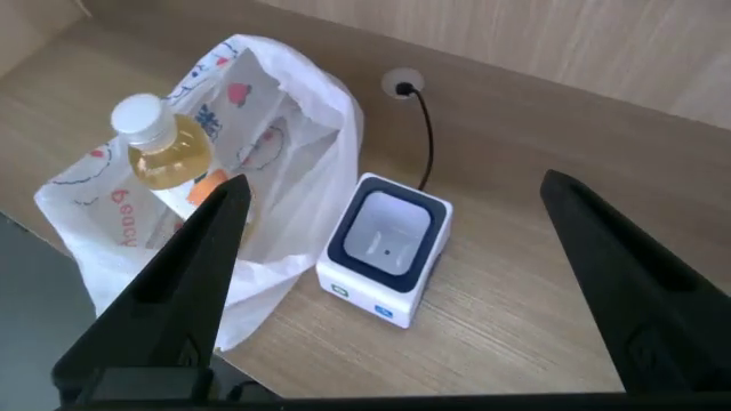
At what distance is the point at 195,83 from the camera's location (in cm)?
41.0

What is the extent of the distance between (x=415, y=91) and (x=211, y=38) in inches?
13.90

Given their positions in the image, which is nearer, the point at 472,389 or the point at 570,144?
the point at 472,389

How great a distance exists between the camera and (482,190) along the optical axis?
0.426 meters

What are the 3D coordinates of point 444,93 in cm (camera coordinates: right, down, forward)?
(10.8, -15.1, 50.8)

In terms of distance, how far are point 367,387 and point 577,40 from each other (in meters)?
0.451

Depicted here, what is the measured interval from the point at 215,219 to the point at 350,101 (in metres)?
0.341

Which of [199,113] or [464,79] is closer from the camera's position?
[199,113]

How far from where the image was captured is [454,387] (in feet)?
1.084

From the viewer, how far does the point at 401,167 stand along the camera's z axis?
1.476 ft

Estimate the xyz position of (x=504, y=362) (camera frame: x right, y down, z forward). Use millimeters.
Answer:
(126, 146, 337)

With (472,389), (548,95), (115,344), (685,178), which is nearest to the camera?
(115,344)

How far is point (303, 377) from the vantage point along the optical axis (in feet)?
1.130

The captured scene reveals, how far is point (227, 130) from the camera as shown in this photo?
1.491ft

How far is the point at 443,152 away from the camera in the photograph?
458mm

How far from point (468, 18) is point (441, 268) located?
0.330 metres

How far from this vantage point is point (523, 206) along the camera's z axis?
0.412 meters

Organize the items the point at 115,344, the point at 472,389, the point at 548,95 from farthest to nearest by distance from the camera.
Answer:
1. the point at 548,95
2. the point at 472,389
3. the point at 115,344

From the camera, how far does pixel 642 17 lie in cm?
38.8

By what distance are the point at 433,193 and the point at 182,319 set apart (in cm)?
37.5

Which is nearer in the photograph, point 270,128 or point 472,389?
point 472,389

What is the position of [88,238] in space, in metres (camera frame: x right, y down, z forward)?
(-0.244, 0.031, 0.324)

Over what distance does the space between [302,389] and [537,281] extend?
249 millimetres
